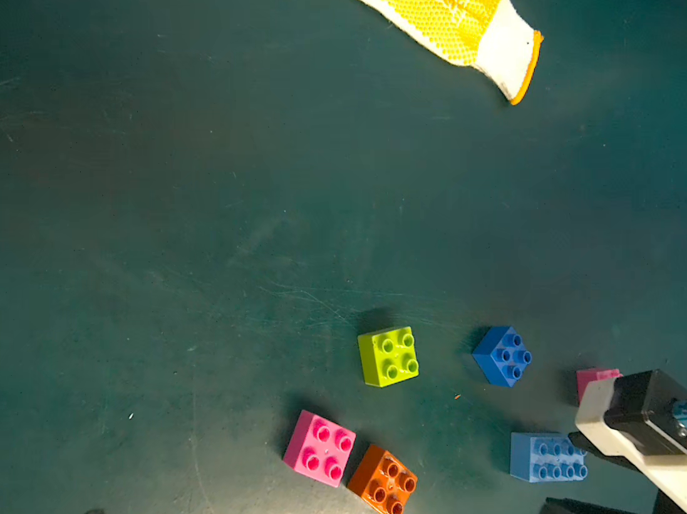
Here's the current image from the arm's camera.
| the lime-green studded plastic brick at column 386, row 347 fingertip range | 179 mm. |
| measured depth of the lego at column 319, row 446 | 243 mm. |
| end effector lateral offset to the lego at column 319, row 446 | Left 3 mm. |
